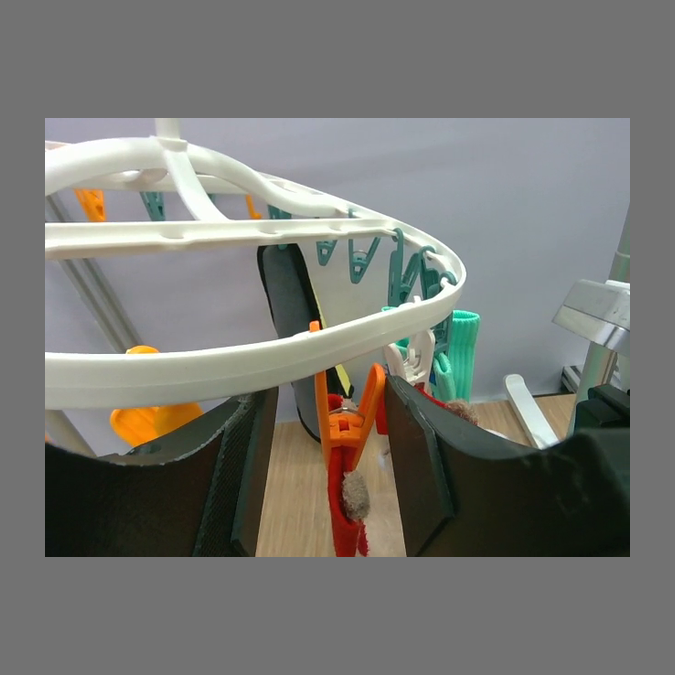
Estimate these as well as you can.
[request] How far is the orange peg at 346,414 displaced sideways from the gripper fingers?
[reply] Looks like 7 mm right.
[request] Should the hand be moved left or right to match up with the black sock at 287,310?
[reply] My answer: left.
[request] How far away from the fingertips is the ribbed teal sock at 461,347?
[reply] That's about 199 mm.
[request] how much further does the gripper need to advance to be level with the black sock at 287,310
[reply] That'd be 242 mm.
